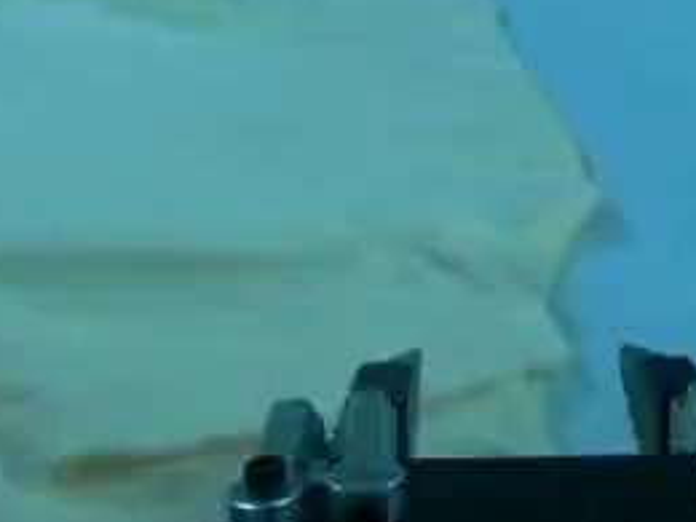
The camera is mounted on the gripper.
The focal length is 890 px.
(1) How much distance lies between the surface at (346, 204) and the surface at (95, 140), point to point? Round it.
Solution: Around 11 cm, point to point.
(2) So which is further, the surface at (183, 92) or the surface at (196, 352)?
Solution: My answer is the surface at (183, 92).
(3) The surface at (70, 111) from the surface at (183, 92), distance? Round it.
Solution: Straight line: 5 cm.
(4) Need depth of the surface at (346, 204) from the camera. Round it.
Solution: It's roughly 35 cm from the lens.
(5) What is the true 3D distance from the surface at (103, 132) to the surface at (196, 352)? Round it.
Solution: My estimate is 12 cm.
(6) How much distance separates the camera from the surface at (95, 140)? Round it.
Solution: It's about 38 cm away.
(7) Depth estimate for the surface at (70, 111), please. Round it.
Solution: Close to 39 cm.
